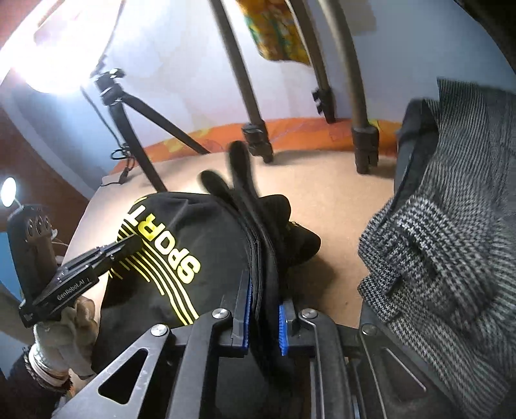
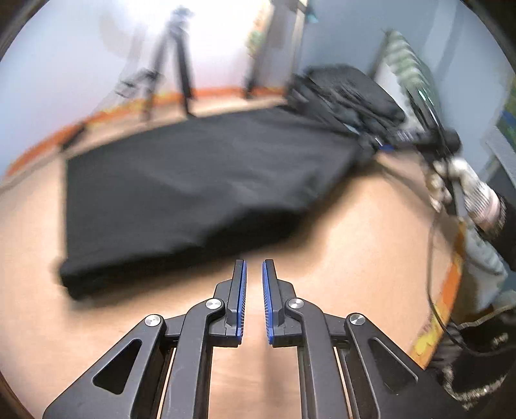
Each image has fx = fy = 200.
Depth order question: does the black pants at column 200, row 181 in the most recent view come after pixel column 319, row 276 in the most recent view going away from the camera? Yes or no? yes
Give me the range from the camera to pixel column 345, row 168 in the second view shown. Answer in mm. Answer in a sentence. The distance from the camera to pixel column 345, row 168 in the second view shown is 248 mm.
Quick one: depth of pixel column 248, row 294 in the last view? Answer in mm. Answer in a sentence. Pixel column 248, row 294 in the last view is at a depth of 146 mm.
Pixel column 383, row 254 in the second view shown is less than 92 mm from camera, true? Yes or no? no
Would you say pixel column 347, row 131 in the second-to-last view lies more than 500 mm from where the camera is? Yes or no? no
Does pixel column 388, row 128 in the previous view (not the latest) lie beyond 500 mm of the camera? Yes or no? no
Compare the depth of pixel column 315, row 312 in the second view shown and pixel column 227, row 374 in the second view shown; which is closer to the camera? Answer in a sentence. Of pixel column 315, row 312 in the second view shown and pixel column 227, row 374 in the second view shown, the lower depth value goes to pixel column 315, row 312 in the second view shown.
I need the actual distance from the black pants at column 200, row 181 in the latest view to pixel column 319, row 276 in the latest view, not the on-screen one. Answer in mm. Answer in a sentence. The distance from the black pants at column 200, row 181 in the latest view to pixel column 319, row 276 in the latest view is 150 mm.
